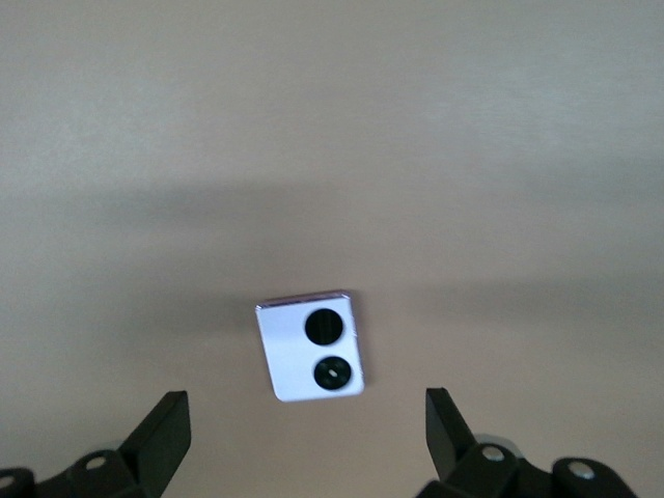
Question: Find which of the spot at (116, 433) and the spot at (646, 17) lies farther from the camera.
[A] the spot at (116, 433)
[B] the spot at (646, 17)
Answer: [A]

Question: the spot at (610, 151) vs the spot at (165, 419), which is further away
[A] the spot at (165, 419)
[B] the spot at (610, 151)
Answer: [B]

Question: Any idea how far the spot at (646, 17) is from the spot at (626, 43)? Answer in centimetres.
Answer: 1.8cm

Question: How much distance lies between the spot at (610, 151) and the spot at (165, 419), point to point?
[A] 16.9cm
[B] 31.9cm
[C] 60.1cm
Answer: [B]

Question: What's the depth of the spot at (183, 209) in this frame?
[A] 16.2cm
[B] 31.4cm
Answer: [B]

